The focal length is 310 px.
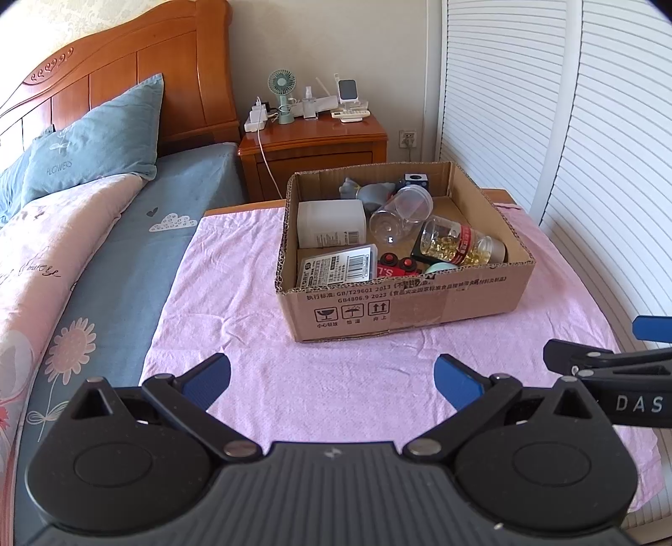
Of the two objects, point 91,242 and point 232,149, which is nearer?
point 91,242

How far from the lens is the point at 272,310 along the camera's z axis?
35.2 centimetres

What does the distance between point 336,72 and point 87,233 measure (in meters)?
1.08

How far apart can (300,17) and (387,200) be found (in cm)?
105.6

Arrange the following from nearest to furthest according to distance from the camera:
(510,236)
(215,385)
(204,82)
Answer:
1. (215,385)
2. (510,236)
3. (204,82)

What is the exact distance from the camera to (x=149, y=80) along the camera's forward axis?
2.738ft

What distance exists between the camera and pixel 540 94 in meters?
0.54

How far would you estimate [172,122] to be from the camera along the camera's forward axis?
0.96 m

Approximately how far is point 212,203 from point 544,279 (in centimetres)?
73.6

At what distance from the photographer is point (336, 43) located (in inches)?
38.84

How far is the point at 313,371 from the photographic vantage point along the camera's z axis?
29.6cm

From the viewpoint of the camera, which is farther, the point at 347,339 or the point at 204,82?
the point at 204,82

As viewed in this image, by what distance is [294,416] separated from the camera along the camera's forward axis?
0.26 meters

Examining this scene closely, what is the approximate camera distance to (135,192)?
2.579 ft

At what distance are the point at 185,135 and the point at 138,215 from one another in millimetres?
465

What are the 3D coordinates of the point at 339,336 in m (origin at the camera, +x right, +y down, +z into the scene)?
(0.008, 0.054, 0.311)

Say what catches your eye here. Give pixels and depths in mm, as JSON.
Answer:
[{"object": "small fan", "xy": [282, 90], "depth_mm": 967}, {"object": "blue pillow", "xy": [97, 143], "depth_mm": 745}, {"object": "wooden nightstand", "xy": [311, 151], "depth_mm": 928}, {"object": "cardboard box", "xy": [403, 303], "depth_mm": 283}, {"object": "bed", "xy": [126, 252], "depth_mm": 604}, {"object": "pink cloth", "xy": [336, 387], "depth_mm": 282}]

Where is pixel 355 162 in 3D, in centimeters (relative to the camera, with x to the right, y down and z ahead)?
(7.6, -39.3, 97.7)
